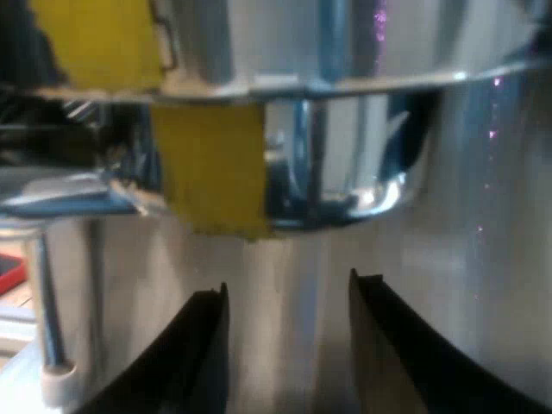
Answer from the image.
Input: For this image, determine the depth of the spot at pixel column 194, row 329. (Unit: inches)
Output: 3.5 in
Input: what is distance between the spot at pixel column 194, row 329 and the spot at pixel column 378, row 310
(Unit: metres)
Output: 0.032 m
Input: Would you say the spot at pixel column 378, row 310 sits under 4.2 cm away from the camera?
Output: No
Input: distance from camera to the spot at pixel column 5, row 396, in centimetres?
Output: 23.7 cm
